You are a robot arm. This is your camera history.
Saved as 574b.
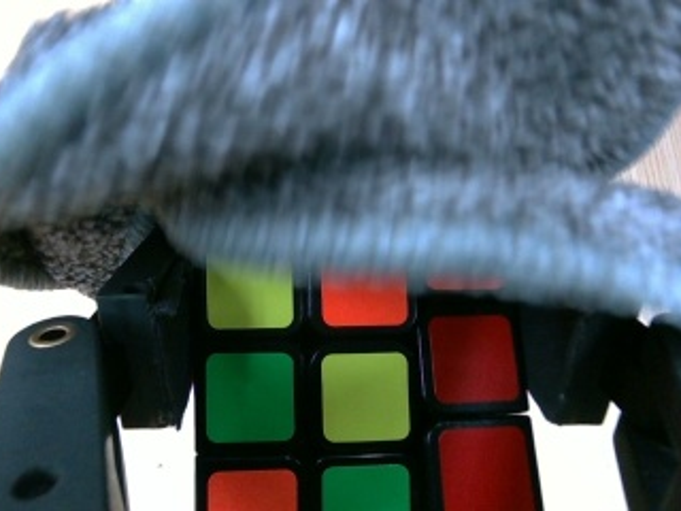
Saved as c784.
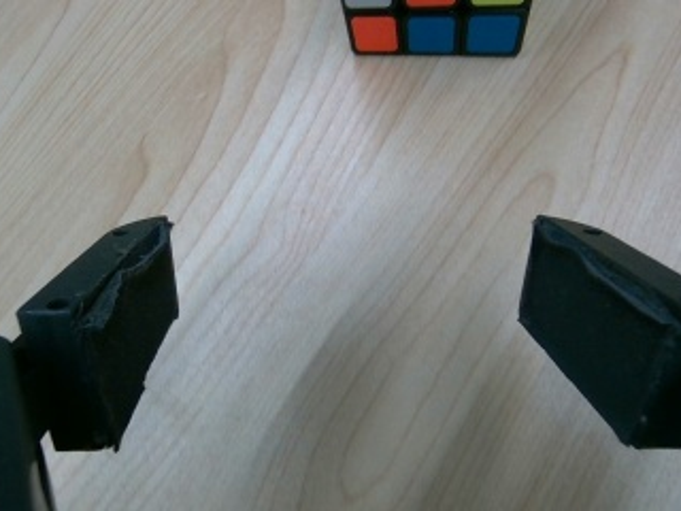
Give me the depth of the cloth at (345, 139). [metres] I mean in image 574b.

0.070 m

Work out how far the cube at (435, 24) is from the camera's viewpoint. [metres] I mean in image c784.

0.148 m

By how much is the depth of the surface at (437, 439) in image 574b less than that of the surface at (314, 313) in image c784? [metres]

0.053 m

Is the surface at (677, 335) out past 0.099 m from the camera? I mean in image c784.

No

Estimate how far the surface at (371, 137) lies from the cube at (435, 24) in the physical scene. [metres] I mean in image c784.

0.040 m

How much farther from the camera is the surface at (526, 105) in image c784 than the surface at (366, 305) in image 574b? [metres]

0.060 m

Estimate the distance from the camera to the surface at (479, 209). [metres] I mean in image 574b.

0.069 m

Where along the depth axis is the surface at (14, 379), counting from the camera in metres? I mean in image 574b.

0.058 m

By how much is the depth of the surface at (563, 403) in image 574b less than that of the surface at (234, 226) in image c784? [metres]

0.075 m

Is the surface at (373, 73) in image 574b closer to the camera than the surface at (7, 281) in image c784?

Yes

